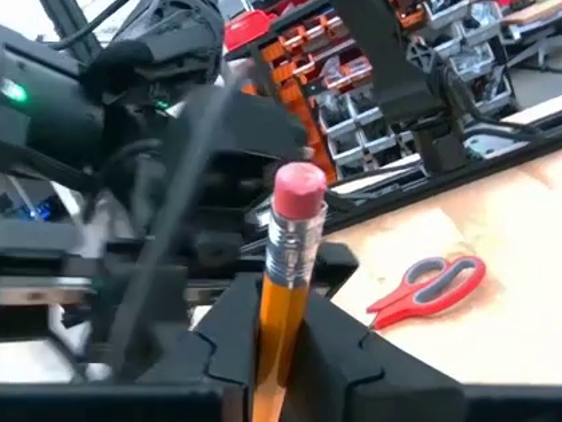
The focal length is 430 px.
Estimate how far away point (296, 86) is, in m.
2.276
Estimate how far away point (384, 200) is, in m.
0.551
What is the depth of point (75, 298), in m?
0.169
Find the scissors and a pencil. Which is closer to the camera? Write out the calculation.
Scissors: at (423, 298), depth ≈ 35.7 cm
Pencil: at (297, 211), depth ≈ 6.9 cm
Comparison: 6.9 < 35.7
Answer: pencil
